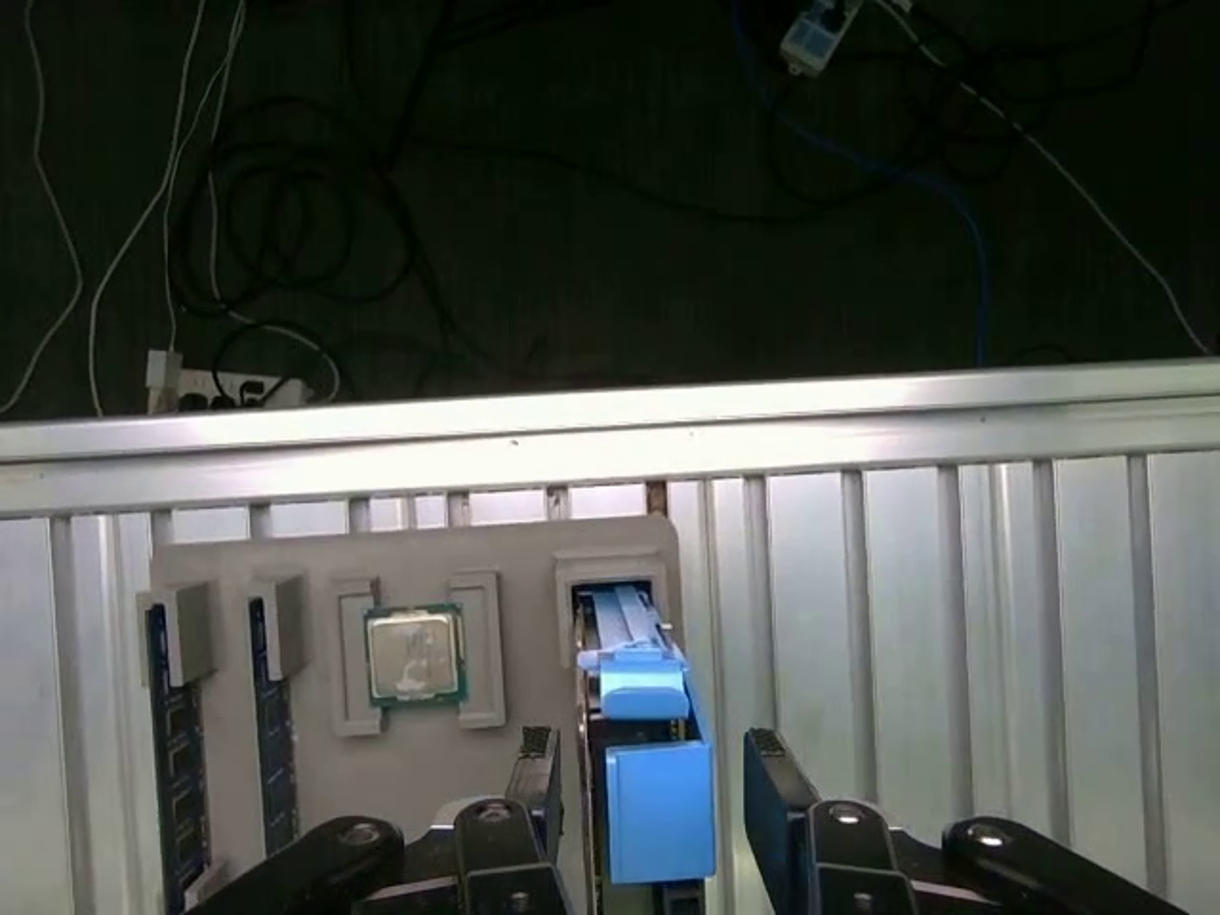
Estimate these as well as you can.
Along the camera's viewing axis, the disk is 146 millimetres out.
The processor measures 36 millimetres across.
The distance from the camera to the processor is 284 millimetres.
